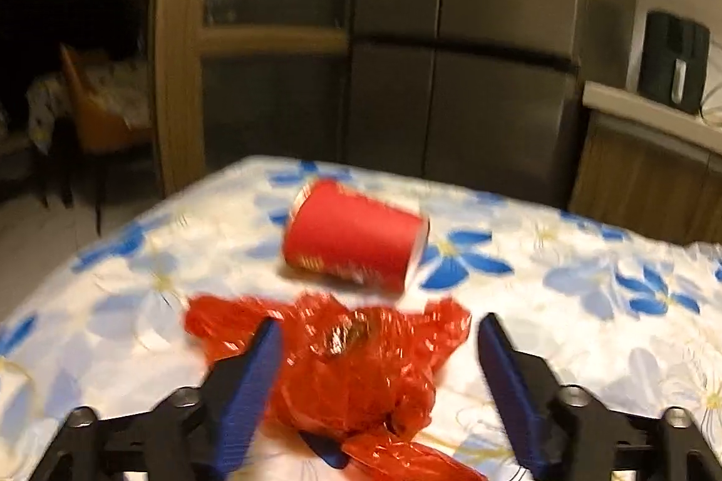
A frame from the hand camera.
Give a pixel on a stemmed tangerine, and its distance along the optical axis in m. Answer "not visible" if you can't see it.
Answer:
not visible
Find the true width of the red paper cup. Tell me briefly. Answer "not visible" if you can't see it.
Answer:
The red paper cup is approximately 0.060m in width.
Give a pixel on the flowered tablecloth, and its distance along the optical axis in m. Answer "not visible" if you can't see it.
Answer:
column 667, row 344, 0.220m
Can you tell how far the crumpled red plastic bag near column 347, row 381 is from the camera? Answer in a sentence. Answer "not visible" if you can't see it.
Answer:
Relative to the camera, the crumpled red plastic bag near column 347, row 381 sits at a depth of 0.130m.
